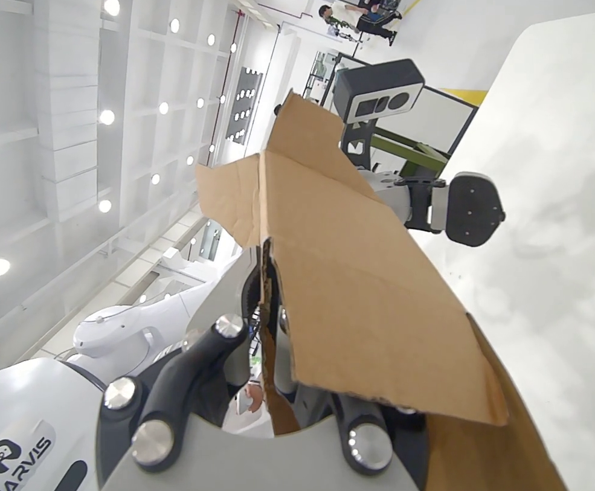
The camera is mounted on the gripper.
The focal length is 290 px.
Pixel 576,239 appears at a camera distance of 26 centimeters.
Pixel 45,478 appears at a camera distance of 27 centimeters.
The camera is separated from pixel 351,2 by 415 centimeters.
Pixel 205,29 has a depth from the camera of 510 centimeters.
